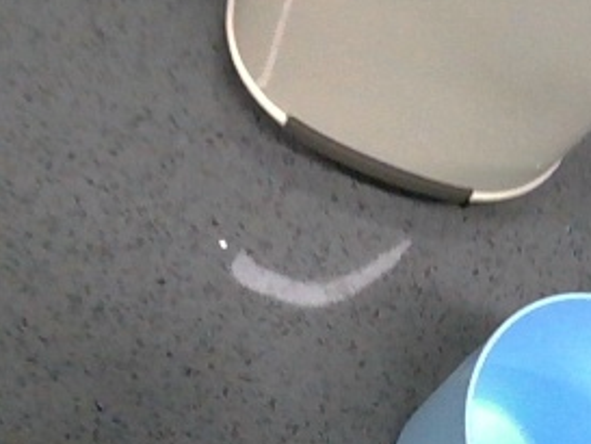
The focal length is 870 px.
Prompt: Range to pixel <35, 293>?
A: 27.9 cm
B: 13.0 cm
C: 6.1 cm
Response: A

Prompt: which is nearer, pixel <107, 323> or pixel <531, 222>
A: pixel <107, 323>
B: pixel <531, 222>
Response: A

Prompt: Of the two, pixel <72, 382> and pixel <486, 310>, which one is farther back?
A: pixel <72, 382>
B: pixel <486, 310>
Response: B

